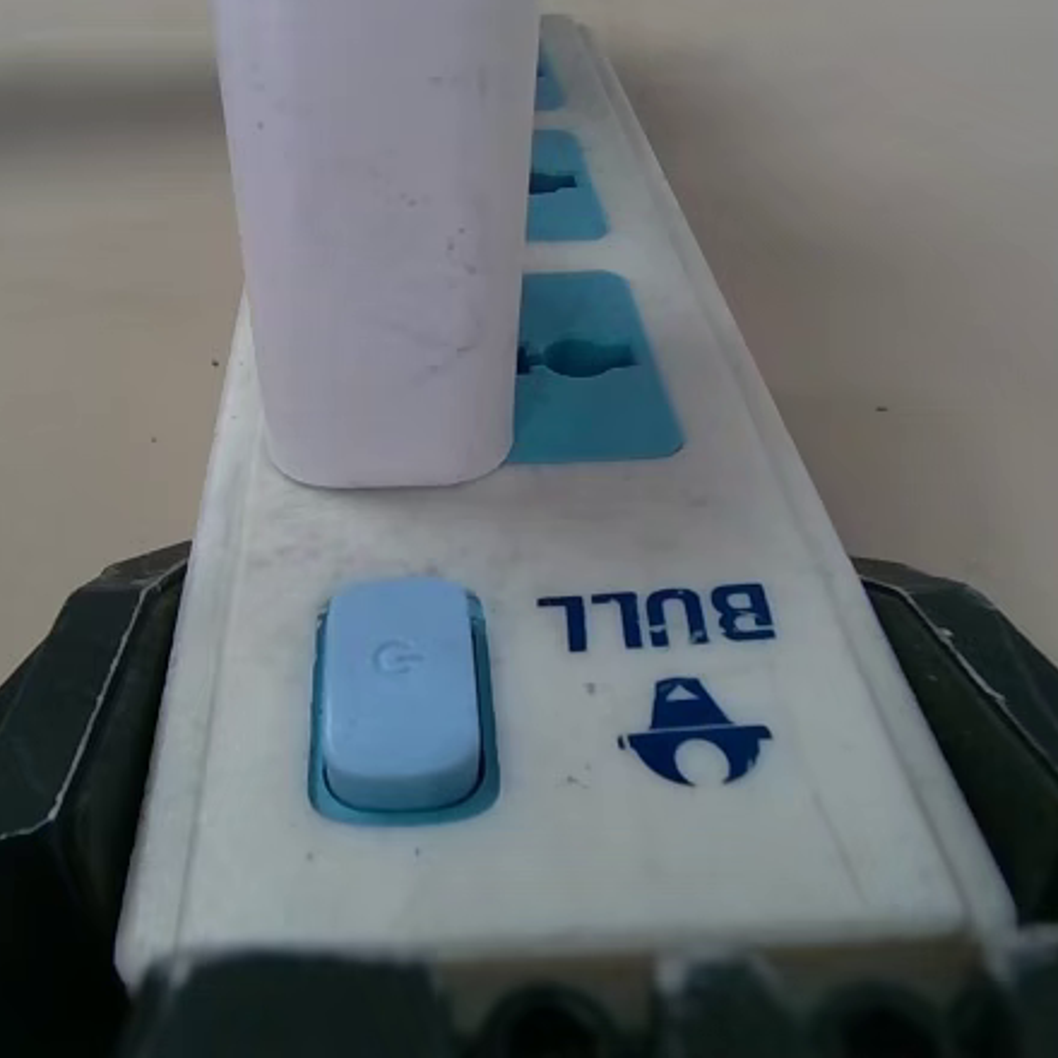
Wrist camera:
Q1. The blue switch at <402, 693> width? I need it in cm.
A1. about 1.1 cm

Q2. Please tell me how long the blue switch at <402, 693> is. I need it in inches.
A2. about 0.7 in

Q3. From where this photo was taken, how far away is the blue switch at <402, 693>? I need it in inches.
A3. about 2.6 in

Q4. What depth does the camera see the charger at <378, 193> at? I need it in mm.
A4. about 68 mm

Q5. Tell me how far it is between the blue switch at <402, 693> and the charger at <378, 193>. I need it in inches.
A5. about 1.4 in

